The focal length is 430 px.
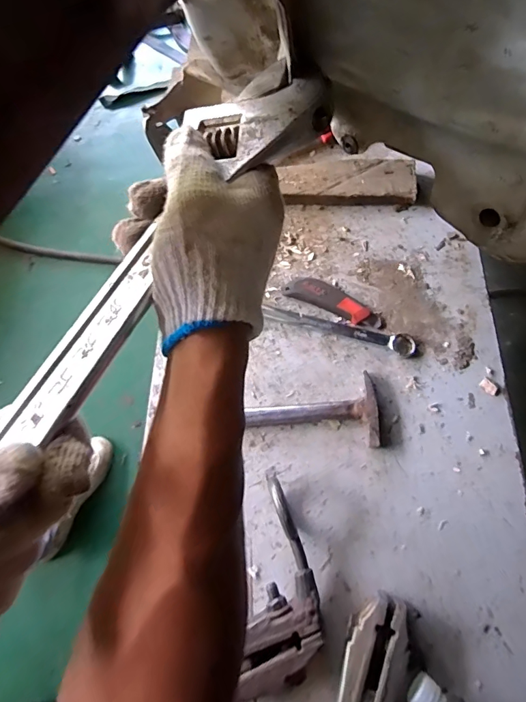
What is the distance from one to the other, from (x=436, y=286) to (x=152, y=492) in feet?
1.739

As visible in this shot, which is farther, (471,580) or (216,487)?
(471,580)

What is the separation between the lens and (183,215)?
21.8 centimetres

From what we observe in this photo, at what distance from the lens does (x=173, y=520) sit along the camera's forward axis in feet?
0.760

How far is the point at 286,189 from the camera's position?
2.209ft

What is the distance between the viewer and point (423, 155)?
0.889ft

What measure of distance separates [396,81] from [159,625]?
0.325 m

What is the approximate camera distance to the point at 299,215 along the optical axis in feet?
2.267

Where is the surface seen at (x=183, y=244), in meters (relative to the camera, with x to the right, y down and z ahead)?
(-0.038, -0.055, 0.218)

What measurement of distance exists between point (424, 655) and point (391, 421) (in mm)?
247

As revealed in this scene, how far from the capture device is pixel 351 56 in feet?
0.850

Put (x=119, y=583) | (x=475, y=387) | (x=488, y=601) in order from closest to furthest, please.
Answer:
(x=119, y=583)
(x=488, y=601)
(x=475, y=387)

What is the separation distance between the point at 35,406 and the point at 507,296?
4.077ft

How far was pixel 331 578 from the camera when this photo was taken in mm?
542

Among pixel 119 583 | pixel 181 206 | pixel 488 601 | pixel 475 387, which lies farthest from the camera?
pixel 475 387

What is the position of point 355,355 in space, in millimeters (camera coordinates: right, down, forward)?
(135, 1, 611)

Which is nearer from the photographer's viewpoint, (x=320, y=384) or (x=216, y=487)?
(x=216, y=487)

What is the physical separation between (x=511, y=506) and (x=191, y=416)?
488mm

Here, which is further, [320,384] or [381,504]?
[320,384]

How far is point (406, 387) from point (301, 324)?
0.571 feet

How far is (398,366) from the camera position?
0.603 m

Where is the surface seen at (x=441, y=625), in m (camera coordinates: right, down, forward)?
(0.205, 0.302, 0.514)

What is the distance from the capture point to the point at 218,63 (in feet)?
1.091
